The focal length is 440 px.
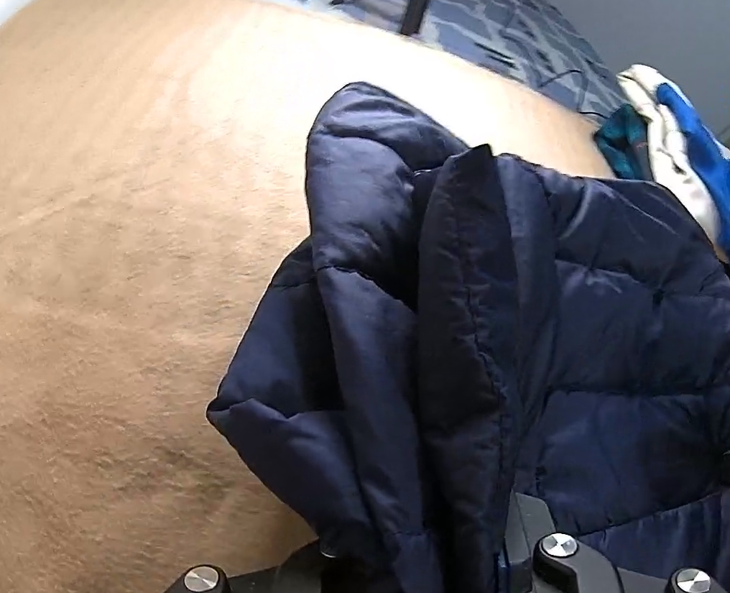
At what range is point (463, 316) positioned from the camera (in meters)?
0.078

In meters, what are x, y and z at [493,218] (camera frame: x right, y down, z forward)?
(0.025, -0.015, 0.083)

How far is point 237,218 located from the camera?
227mm

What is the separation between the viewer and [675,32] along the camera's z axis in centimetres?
122.9

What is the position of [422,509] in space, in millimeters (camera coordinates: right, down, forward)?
(9, 38, 73)

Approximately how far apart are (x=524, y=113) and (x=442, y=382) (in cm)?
46.2

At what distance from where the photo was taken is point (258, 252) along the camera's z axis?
0.721ft

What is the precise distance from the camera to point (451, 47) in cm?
53.8

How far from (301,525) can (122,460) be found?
78 millimetres

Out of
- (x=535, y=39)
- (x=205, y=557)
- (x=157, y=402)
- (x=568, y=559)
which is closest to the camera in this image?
(x=568, y=559)

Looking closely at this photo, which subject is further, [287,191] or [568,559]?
[287,191]

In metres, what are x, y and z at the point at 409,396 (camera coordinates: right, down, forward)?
(0.008, 0.019, 0.082)

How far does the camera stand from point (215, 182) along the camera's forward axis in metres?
0.234

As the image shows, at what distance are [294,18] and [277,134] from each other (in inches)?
8.61

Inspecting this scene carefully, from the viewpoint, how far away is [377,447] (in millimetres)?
76

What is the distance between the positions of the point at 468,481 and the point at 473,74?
0.493 metres

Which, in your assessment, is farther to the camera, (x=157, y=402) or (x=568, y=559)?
(x=157, y=402)

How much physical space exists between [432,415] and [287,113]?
26.5 centimetres

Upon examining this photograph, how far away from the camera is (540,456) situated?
0.149 meters

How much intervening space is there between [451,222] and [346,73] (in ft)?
1.057

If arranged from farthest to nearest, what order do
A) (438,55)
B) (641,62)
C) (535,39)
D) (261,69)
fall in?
(641,62) → (535,39) → (438,55) → (261,69)

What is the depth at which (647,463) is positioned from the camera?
0.152 metres

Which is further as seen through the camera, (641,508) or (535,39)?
(535,39)
